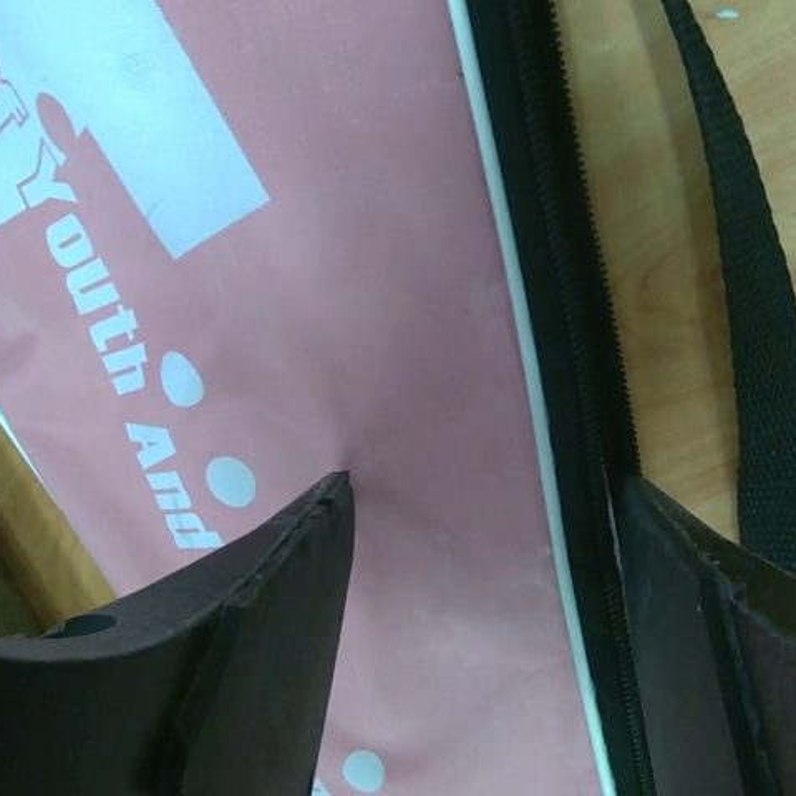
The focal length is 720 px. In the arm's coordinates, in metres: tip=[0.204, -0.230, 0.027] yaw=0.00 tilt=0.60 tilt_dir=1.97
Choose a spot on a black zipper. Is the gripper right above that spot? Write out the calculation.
Black zipper: at (523, 73)
Spot straight below the gripper: (487, 488)
Error right in the picture ≈ 0.005 m
Error up in the picture ≈ 0.079 m
Picture right, in the arm's axes = (cos(yaw), sin(yaw)) = (cos(0.00), sin(0.00)) = (1.000, 0.000)
Picture up, in the arm's axes = (-sin(yaw), cos(yaw)) = (0.000, 1.000)
Move = error right × picture right + error up × picture up = 0.005 × (1.000, 0.000) + 0.079 × (0.000, 1.000) = (0.005, 0.079) m
Target = tip + move = (0.204, -0.230) + (0.005, 0.079) = (0.209, -0.151) m
Distance to move = √(0.005² + 0.079²) = 0.079 m
Lined up (within 0.02 m)? 0.079 ≥ 0.02, so no
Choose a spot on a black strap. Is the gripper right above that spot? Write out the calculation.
Black strap: at (781, 488)
Spot straight below the gripper: (487, 488)
Error right in the picture ≈ 0.060 m
Error up in the picture ≈ 0.000 m
Picture right, in the arm's axes = (cos(yaw), sin(yaw)) = (cos(0.00), sin(0.00)) = (1.000, 0.000)
Picture up, in the arm's axes = (-sin(yaw), cos(yaw)) = (0.000, 1.000)
Move = error right × picture right + error up × picture up = 0.060 × (1.000, 0.000) + 0.000 × (0.000, 1.000) = (0.060, 0.000) m
Target = tip + move = (0.204, -0.230) + (0.060, 0.000) = (0.264, -0.230) m
Distance to move = √(0.060² + 0.000²) = 0.060 m
Lined up (within 0.02 m)? 0.060 ≥ 0.02, so no
